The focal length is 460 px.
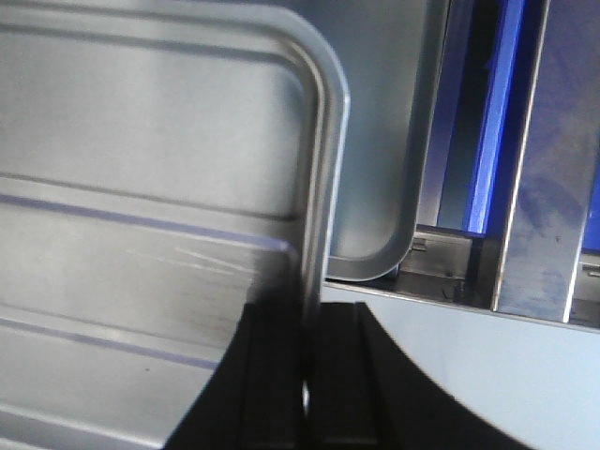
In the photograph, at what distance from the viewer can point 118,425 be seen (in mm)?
147

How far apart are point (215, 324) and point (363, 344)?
5.4 centimetres

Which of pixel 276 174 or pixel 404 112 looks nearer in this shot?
pixel 276 174

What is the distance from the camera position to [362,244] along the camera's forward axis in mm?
267

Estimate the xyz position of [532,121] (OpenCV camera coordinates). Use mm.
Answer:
(116, -43, 234)

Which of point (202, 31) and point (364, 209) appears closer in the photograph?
point (202, 31)

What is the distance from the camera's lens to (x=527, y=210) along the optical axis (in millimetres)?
235

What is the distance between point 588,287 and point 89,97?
259mm

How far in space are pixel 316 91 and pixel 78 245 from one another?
0.275 feet

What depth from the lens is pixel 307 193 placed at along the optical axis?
0.115 m

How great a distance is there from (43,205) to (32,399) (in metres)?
0.065

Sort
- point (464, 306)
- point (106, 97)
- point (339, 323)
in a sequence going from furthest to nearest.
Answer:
point (464, 306)
point (106, 97)
point (339, 323)

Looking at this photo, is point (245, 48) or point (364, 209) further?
point (364, 209)

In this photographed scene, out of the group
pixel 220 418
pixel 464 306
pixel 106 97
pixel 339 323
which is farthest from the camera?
pixel 464 306

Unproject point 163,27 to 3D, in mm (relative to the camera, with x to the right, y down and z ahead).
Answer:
(-35, -46, 118)

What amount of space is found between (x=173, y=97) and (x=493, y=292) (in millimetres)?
198

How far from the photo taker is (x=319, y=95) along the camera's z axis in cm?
11.0

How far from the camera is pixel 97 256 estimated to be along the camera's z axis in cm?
13.6

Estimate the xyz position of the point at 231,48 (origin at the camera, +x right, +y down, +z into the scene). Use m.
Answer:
(-0.017, -0.040, 0.116)

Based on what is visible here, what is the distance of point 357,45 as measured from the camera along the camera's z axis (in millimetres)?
262

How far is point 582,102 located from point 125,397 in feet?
0.782

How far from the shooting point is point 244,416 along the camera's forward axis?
0.235 feet

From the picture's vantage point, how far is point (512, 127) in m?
0.239
